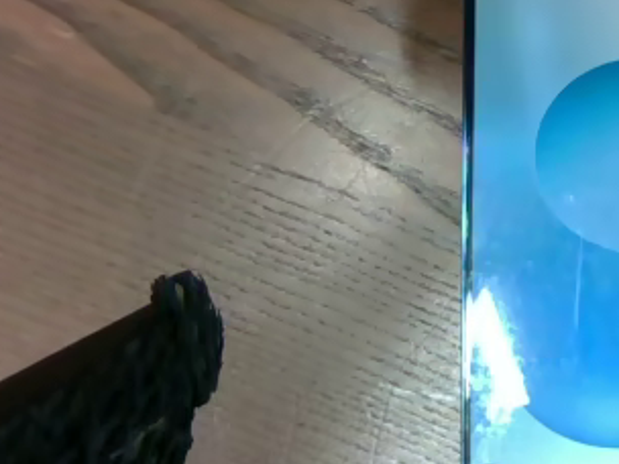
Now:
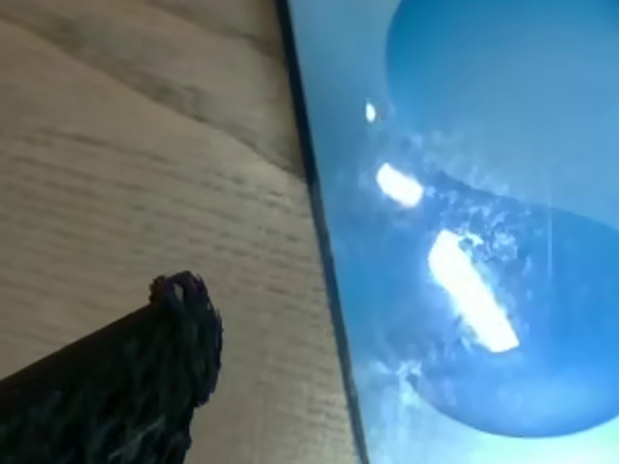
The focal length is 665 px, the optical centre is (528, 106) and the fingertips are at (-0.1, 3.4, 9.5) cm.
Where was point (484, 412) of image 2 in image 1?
[570, 422]
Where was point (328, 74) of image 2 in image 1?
[493, 146]
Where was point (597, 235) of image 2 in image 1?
out of view
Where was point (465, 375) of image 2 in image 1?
[558, 388]
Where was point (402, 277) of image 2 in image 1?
[522, 305]
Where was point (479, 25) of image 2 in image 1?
[608, 121]
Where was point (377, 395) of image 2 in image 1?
[487, 400]
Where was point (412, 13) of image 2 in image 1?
[561, 109]
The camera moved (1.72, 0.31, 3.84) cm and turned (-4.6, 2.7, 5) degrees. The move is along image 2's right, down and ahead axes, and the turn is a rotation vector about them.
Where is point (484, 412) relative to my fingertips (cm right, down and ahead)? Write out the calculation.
Same point in image 1: (570, 422)
Lens distortion: small
Without the rotation = (570, 422) rotated by (4.6, -2.7, -5) degrees = (562, 355)
Disparity in x = 562 − 484 = 78 px
Pixels from centre = 562 − 528 = 34 px
Depth = (focal length × move right − pixels from centre × move ahead) / disparity = (665 × 1.72 − 34 × 3.84) / 78 = (1143.8 − 130.56) / 78 = 1013.24 / 78 = 13.0 cm
Right of the camera = (x − centre x) × depth / focal length = (484 − 528) × 13.0 / 665 = -0.9 cm
Down from the camera = (y − centre y) × depth / focal length = (412 − 106) × 13.0 / 665 = 6.0 cm
From the fingertips = (right, down, depth) − fingertips = (-0.9, 6.0, 13.0) − (-0.1, 3.4, 9.5) = (-0.8, 2.6, 3.5) cm
Between the fingers? no
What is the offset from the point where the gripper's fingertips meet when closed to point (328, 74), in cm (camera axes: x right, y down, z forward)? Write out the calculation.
Same point in image 1: (493, 146)
Lens distortion: small
Without the rotation = (493, 146) rotated by (4.6, -2.7, -5) degrees = (463, 97)
Disparity in x = 463 − 328 = 135 px
Pixels from centre = 463 − 528 = -65 px
Depth = (focal length × move right − pixels from centre × move ahead) / disparity = (665 × 1.72 − (-65) × 3.84) / 135 = (1143.8 − (-249.6)) / 135 = 1393.4 / 135 = 10.3 cm
Right of the camera = (x − centre x) × depth / focal length = (328 − 528) × 10.3 / 665 = -3.1 cm
Down from the camera = (y − centre y) × depth / focal length = (74 − 106) × 10.3 / 665 = -0.5 cm
From the fingertips = (right, down, depth) − fingertips = (-3.1, -0.5, 10.3) − (-0.1, 3.4, 9.5) = (-3.0, -3.9, 0.8) cm
Between the fingers? no
